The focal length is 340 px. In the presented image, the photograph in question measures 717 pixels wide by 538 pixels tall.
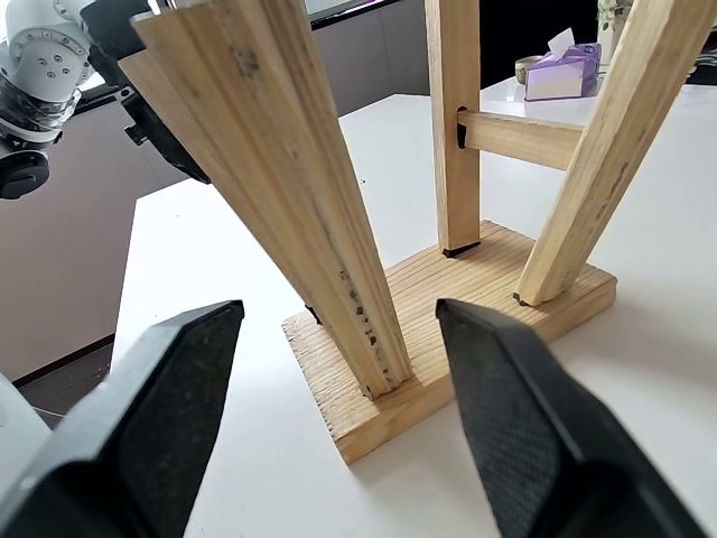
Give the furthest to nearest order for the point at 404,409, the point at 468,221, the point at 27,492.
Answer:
the point at 468,221
the point at 404,409
the point at 27,492

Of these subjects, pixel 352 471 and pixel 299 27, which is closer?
pixel 299 27

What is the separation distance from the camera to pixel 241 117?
96 mm

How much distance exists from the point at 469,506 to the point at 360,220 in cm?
16.4

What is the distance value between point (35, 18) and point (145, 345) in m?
0.350

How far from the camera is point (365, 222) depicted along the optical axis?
0.456ft

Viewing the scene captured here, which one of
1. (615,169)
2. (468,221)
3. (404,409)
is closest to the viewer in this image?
(615,169)

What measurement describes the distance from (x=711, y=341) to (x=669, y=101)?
6.45 inches

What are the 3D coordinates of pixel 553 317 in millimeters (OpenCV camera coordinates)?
(137, 20, 232)

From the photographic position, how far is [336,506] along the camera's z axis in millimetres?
200

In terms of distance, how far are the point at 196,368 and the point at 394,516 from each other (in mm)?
167

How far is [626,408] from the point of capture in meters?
0.200

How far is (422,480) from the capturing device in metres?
0.200

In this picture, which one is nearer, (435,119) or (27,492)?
(27,492)

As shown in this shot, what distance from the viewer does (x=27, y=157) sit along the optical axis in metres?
0.312

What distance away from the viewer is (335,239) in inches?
5.23

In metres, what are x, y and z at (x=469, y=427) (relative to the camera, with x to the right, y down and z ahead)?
(0.029, 0.035, 0.086)

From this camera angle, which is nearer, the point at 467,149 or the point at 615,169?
the point at 615,169

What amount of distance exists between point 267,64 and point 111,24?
0.595 ft

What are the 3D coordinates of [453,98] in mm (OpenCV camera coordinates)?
(70, -133, 237)

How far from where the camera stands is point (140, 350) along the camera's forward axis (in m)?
0.069

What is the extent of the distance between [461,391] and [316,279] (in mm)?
76

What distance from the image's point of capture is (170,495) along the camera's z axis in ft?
0.219
